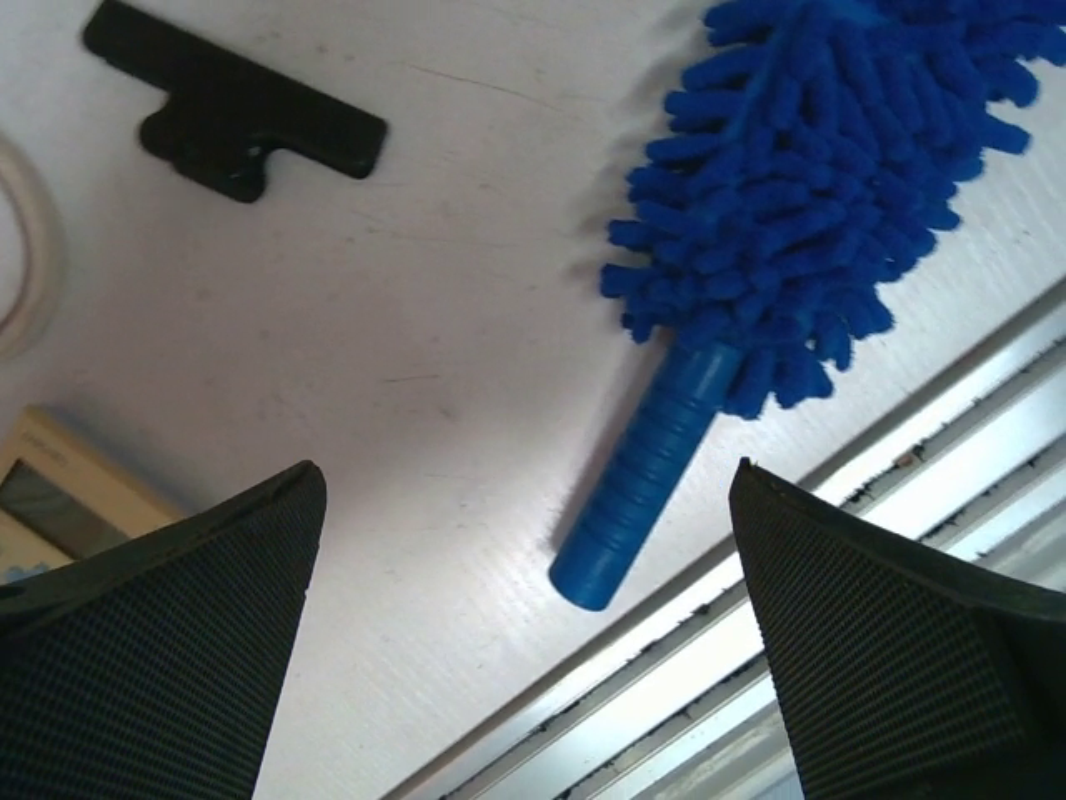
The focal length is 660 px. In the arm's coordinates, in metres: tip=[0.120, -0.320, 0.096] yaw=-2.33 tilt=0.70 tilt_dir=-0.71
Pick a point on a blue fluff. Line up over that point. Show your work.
Blue fluff: pixel (797, 190)
Where the gripper would land: (537, 407)
Error right in the picture ≈ 0.073 m
Error up in the picture ≈ 0.070 m
Picture right, in the arm's axes = (cos(yaw), sin(yaw)) = (cos(-2.33), sin(-2.33)) = (-0.688, -0.725)
Picture up, in the arm's axes = (-sin(yaw), cos(yaw)) = (0.725, -0.688)
Move = error right * picture right + error up * picture up = 0.073 * (-0.688, -0.725) + 0.070 * (0.725, -0.688) = (0.001, -0.101) m
Target = tip + move = (0.120, -0.320) + (0.001, -0.101) = (0.121, -0.421) m
Distance to move = sqrt(0.001^2 + (-0.101)^2) = 0.101 m
Already lined up (within 0.02 m)? 0.101 >= 0.02, so no
